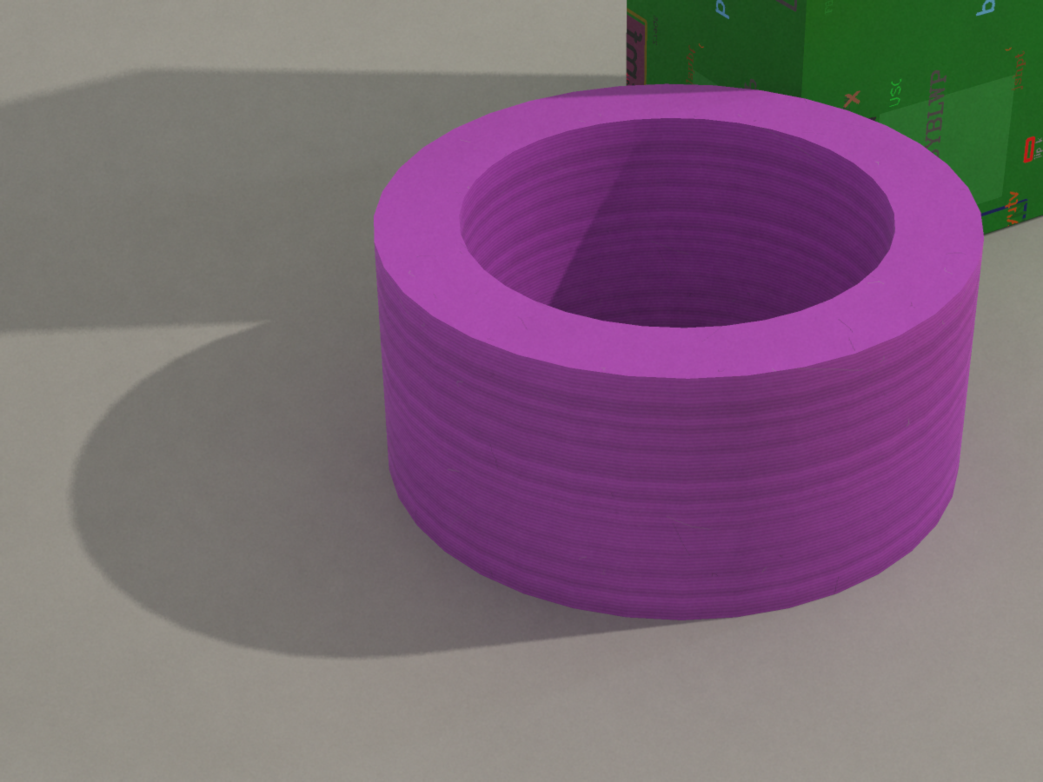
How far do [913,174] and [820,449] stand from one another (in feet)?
0.224

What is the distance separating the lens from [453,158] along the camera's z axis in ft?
1.316

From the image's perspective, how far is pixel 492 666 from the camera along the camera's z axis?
13.97 inches

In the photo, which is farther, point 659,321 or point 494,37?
point 494,37

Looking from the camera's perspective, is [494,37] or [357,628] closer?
[357,628]

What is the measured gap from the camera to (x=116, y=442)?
41.1cm

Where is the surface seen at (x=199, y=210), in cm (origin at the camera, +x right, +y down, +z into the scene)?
(-7.2, -4.0, 48.7)

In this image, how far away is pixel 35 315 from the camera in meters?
0.450

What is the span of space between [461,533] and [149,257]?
130 millimetres

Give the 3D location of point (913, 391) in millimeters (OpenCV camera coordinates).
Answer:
(64, 0, 357)

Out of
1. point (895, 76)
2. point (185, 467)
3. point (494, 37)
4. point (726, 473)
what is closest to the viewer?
point (726, 473)

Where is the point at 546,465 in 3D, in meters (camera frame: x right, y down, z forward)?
(0.004, 0.012, 0.353)

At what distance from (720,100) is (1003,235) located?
8.6cm

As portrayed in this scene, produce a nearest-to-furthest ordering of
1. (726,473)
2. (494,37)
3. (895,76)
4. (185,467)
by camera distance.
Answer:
(726,473)
(185,467)
(895,76)
(494,37)

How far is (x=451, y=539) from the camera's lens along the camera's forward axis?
0.377 metres

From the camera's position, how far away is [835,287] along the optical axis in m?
0.413

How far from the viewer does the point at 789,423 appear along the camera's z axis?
345mm

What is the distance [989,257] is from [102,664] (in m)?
0.211

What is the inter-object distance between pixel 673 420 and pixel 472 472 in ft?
0.131

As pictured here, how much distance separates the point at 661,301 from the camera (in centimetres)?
43.5

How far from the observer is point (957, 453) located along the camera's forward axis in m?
0.387

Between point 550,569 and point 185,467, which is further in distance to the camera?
point 185,467

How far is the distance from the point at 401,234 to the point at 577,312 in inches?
2.53
